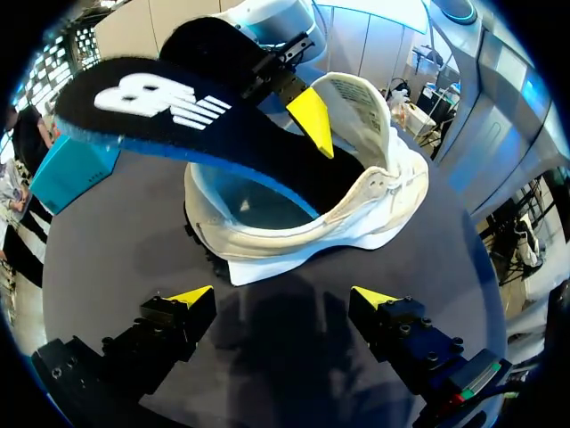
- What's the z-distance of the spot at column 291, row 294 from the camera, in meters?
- 0.18 m.
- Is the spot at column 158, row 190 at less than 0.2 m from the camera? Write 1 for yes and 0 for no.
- 0
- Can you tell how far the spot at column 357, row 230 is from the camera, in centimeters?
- 15 cm.
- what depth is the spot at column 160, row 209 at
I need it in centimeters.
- 22 cm.
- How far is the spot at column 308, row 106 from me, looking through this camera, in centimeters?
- 10 cm.
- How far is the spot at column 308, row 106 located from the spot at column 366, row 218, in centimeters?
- 10 cm.
